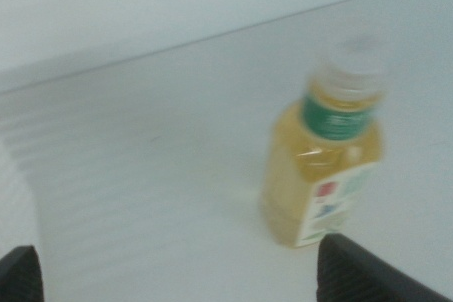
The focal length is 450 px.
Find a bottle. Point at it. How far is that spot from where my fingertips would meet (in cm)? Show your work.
Where the fingertips would meet: at (184, 276), depth ≈ 11.9 cm
Bottle: at (326, 152), depth ≈ 26.9 cm
Ahead = object depth − fingertip depth = 26.9 − 11.9 = 15.0 cm
Right of the fingertips ≈ 8.9 cm
Down from the fingertips ≈ -3.5 cm
Distance = √(ahead² + right² + down²) = √(15.0² + 8.9² + (-3.5)²) = 17.8 cm
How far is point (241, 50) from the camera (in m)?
0.52
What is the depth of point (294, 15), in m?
0.53
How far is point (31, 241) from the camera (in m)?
0.38
